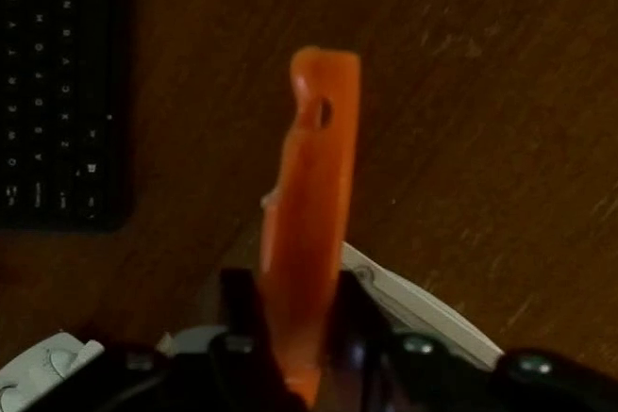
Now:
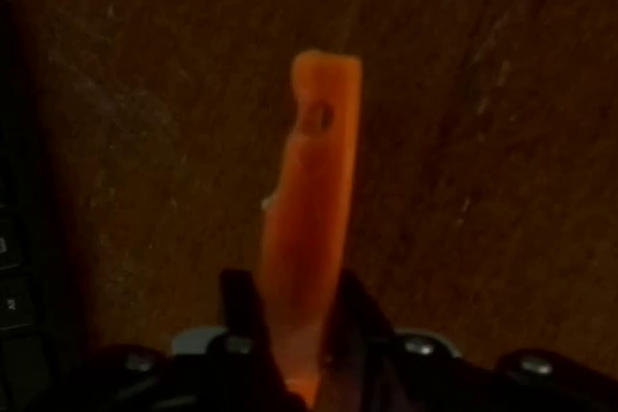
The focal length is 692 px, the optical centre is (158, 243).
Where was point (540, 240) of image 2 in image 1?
out of view
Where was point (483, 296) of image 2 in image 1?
out of view
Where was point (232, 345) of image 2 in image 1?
on the gripper
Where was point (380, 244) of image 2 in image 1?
out of view
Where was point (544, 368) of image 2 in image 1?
on the gripper
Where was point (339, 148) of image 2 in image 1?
moved
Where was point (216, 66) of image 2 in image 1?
out of view
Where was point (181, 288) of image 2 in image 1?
out of view
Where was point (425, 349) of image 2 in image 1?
on the gripper
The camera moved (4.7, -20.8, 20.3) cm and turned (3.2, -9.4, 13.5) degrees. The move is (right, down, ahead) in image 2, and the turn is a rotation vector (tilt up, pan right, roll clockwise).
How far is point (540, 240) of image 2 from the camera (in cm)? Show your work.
Match in image 1: out of view, so can't triangulate
Estimated depth ≈ 22.5 cm
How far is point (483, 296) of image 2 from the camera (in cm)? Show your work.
Match in image 1: out of view, so can't triangulate
Estimated depth ≈ 23.3 cm
